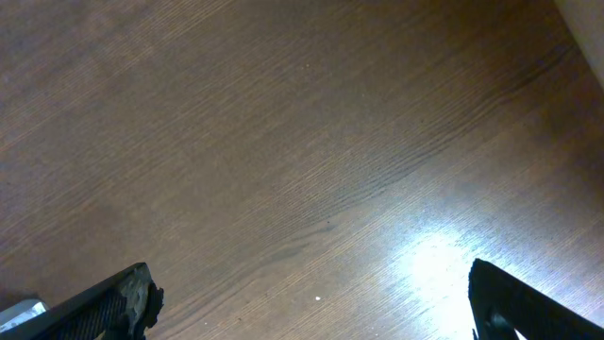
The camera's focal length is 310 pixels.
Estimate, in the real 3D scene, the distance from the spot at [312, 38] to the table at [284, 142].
~12.2 cm
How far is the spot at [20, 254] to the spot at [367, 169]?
~39.2 cm
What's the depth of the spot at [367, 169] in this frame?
~35.5 cm
